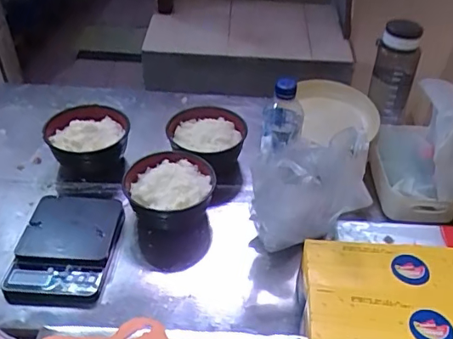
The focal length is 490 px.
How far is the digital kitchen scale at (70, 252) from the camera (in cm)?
72.3
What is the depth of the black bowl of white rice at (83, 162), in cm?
86.1
